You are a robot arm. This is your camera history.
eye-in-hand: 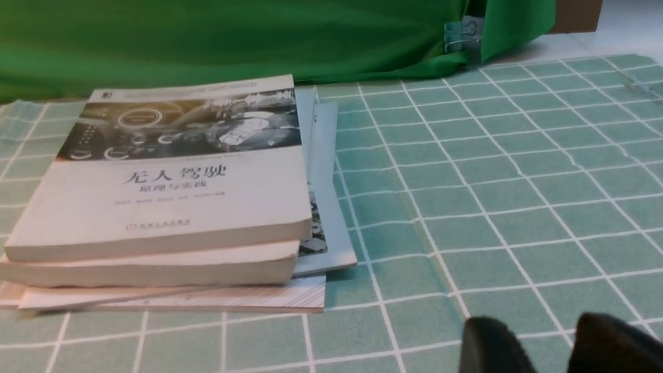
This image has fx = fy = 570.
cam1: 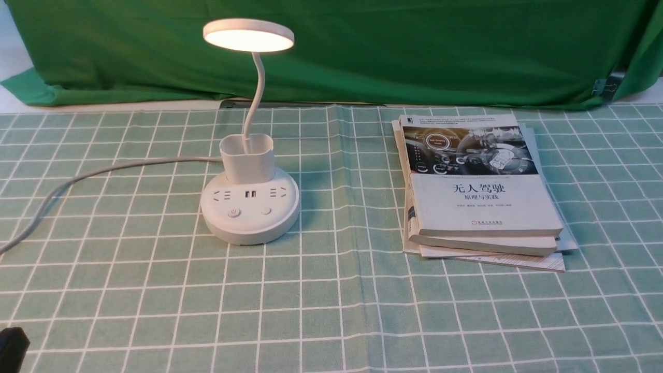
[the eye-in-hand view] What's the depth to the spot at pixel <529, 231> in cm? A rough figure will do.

About 40 centimetres

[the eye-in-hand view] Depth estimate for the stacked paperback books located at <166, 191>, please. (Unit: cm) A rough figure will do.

About 39 centimetres

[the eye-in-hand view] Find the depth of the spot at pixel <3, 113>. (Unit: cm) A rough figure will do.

About 61 centimetres

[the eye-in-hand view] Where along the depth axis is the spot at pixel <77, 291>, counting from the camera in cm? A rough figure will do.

About 37 centimetres

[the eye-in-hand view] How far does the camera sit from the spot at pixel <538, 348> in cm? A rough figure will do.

About 31 centimetres

